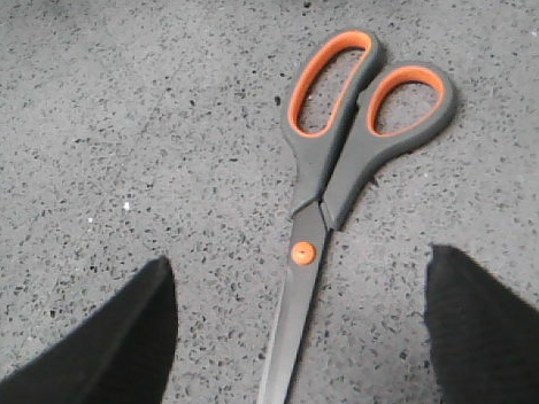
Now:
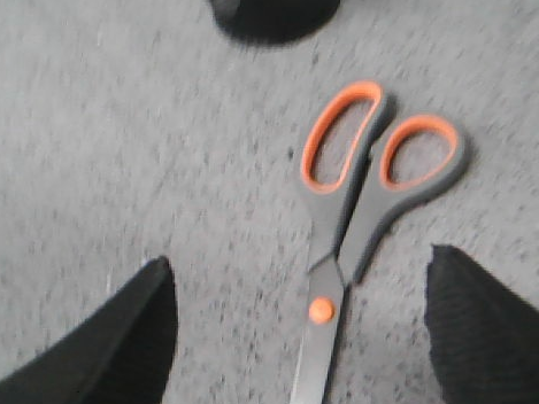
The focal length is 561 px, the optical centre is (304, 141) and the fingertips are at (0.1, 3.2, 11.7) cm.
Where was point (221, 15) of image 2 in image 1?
out of view
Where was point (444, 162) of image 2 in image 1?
[430, 112]
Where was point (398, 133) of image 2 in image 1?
[386, 82]
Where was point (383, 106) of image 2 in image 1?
[373, 54]
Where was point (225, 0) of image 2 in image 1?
out of view
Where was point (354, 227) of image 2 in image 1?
[338, 174]
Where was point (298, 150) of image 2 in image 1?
[285, 97]
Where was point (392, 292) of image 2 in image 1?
[373, 237]
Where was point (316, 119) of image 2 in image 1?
[305, 66]
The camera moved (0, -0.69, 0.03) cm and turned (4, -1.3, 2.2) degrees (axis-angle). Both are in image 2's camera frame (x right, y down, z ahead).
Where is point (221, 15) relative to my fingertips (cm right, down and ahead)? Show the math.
Same point in image 1: out of view, so can't triangulate
Depth ≈ 33.8 cm
Right of the camera = (x - centre x) * depth / focal length = (221 - 304) * 33.8 / 561 = -5.0 cm
Down from the camera = (y - centre y) * depth / focal length = (15 - 141) * 33.8 / 561 = -7.6 cm
From the fingertips = (right, down, depth) - fingertips = (-5.0, -7.6, 33.8) - (0.1, 3.2, 11.7) = (-5.1, -10.8, 22.1) cm
Between the fingers? no
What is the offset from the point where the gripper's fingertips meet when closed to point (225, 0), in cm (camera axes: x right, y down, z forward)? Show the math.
Same point in image 1: out of view, so can't triangulate
Depth ≈ 32.3 cm
Right of the camera = (x - centre x) * depth / focal length = (225 - 304) * 32.3 / 561 = -4.5 cm
Down from the camera = (y - centre y) * depth / focal length = (0 - 141) * 32.3 / 561 = -8.1 cm
From the fingertips = (right, down, depth) - fingertips = (-4.5, -8.1, 32.3) - (0.1, 3.2, 11.7) = (-4.6, -11.3, 20.6) cm
Between the fingers? no
